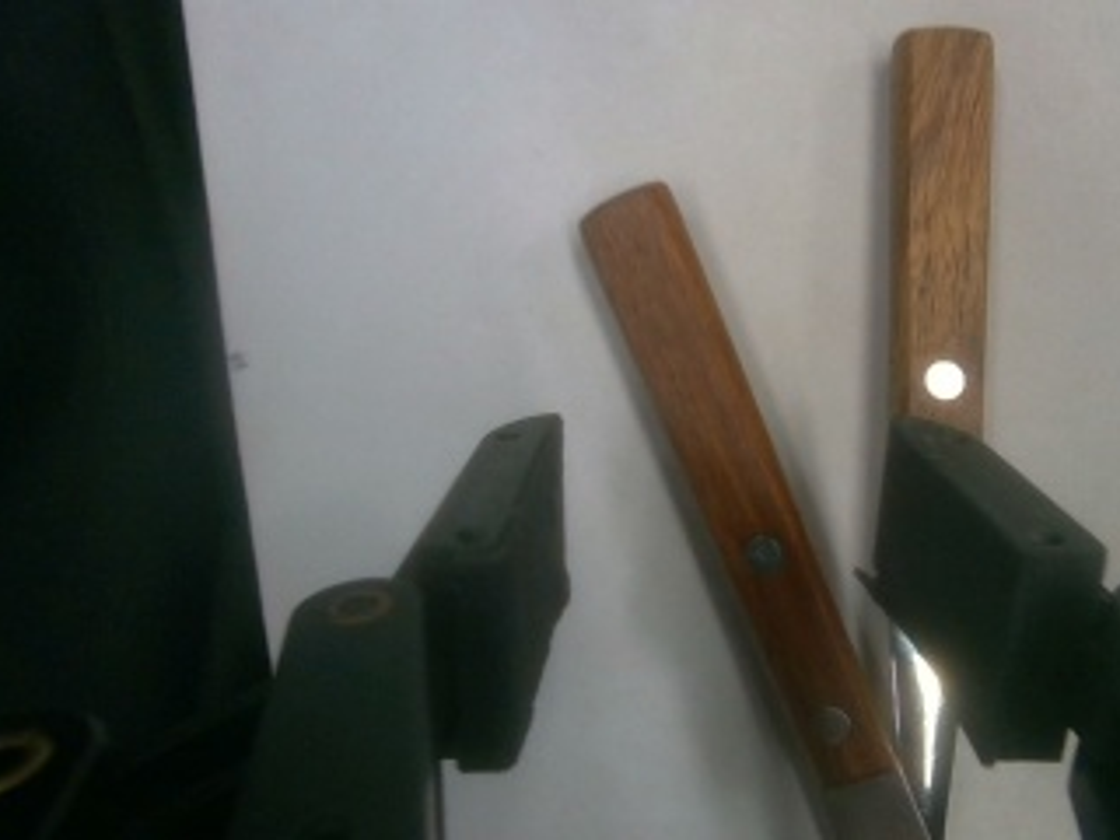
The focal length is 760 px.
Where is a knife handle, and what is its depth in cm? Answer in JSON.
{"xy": [635, 236], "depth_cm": 12.2}
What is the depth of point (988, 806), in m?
0.124
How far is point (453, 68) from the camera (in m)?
0.136
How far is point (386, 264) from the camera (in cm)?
13.3
